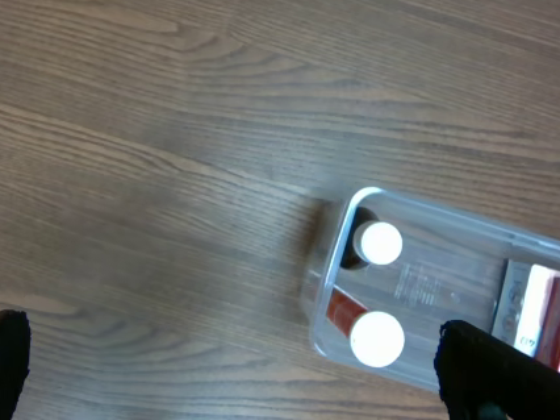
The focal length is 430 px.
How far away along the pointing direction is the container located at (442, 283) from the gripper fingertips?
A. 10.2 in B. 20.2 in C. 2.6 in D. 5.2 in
A. 10.2 in
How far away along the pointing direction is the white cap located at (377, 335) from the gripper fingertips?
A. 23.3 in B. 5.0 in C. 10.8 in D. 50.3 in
B. 5.0 in
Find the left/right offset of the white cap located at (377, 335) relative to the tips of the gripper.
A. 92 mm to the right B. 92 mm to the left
A. 92 mm to the right
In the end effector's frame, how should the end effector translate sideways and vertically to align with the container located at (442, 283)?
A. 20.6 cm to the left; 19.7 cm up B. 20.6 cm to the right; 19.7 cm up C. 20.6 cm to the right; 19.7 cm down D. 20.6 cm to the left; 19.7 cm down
C. 20.6 cm to the right; 19.7 cm down
